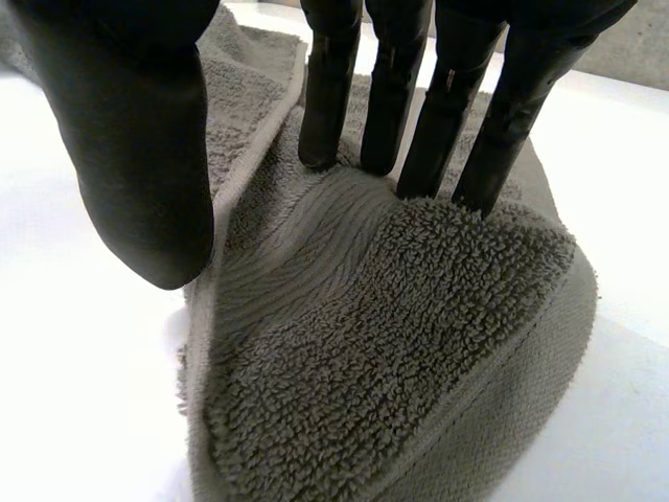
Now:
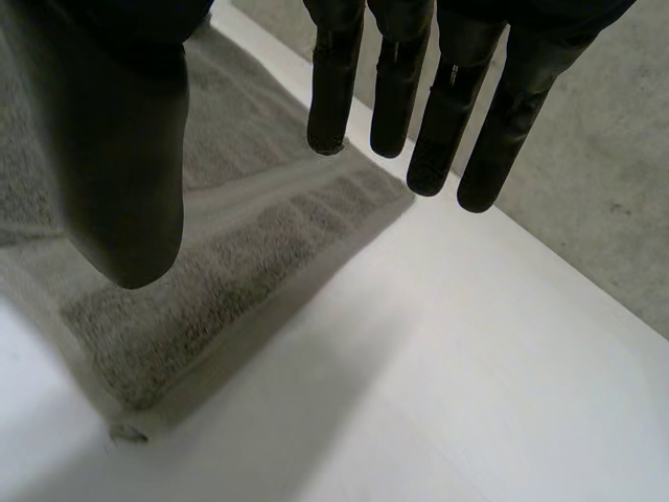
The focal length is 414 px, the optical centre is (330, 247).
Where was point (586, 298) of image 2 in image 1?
out of view
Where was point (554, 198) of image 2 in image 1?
out of view
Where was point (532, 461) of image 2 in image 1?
out of view
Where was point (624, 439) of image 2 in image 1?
out of view
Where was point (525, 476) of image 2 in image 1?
out of view
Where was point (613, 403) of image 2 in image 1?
out of view
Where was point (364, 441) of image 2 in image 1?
out of view
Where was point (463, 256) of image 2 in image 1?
out of view
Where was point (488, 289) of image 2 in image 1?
out of view
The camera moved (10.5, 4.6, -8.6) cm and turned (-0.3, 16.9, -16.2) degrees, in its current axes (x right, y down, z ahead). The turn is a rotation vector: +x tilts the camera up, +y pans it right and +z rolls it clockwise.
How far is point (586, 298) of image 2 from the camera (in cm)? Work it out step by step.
In image 1: out of view, so can't triangulate
Depth ≈ 55.2 cm
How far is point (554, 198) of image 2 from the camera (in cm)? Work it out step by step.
In image 1: out of view, so can't triangulate
Depth ≈ 64.1 cm
